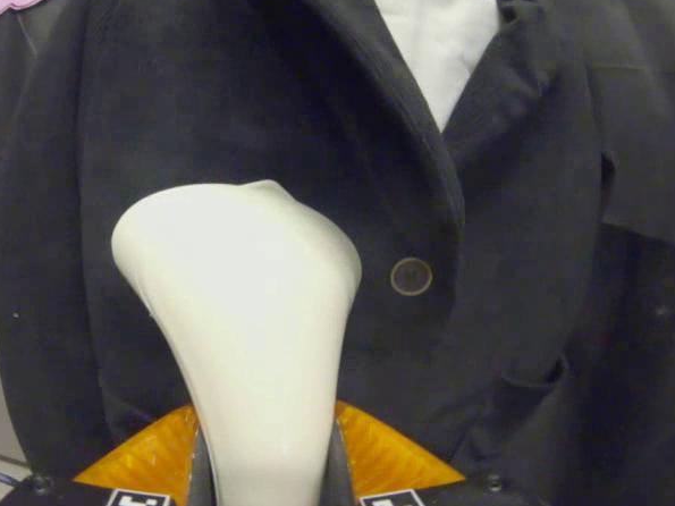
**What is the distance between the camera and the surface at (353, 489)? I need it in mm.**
about 78 mm

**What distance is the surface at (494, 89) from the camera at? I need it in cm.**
about 16.3 cm

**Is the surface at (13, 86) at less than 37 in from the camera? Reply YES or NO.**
YES

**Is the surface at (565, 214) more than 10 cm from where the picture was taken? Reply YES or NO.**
YES

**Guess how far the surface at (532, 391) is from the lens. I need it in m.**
about 0.234 m

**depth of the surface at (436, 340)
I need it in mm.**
about 194 mm

